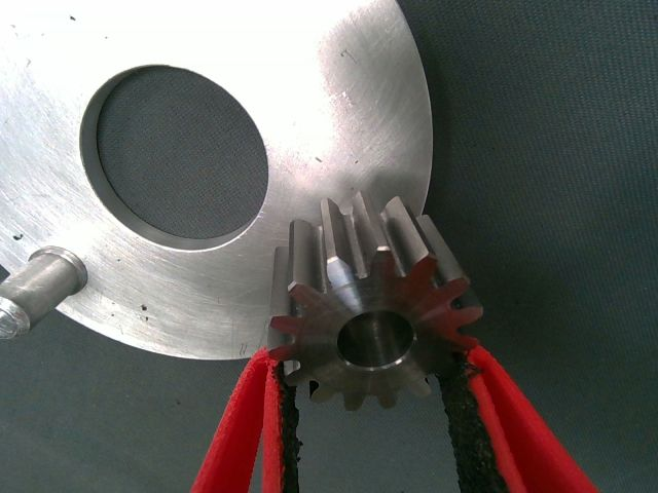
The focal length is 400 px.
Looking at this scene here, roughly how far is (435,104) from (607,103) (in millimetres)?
45

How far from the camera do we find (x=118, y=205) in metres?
0.115

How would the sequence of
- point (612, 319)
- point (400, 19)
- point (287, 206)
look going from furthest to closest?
point (612, 319)
point (287, 206)
point (400, 19)

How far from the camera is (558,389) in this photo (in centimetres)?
15.0

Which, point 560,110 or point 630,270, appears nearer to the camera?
point 560,110

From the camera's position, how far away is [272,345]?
0.076m

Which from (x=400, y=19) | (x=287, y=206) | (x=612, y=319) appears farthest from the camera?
(x=612, y=319)

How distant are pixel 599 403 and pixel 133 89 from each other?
0.193m

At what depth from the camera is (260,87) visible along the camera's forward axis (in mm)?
95

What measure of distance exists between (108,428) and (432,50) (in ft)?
0.608

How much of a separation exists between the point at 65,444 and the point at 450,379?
6.93 inches

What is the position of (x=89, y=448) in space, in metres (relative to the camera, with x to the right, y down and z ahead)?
(-0.106, 0.085, 0.172)

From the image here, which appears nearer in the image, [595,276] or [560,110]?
[560,110]

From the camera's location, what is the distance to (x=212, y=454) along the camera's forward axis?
63 millimetres

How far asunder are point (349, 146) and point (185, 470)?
16.3 cm

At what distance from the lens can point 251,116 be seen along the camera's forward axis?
0.098 m

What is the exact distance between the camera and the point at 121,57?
0.304ft

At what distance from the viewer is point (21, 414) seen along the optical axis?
0.536 ft

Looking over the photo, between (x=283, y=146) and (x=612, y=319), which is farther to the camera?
(x=612, y=319)

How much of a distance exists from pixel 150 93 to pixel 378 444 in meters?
0.154

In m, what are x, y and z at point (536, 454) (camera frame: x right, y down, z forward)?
(0.033, 0.032, 0.062)

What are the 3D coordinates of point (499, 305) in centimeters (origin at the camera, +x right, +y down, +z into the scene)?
(5.6, 1.7, 13.3)

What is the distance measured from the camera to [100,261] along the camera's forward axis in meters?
0.118
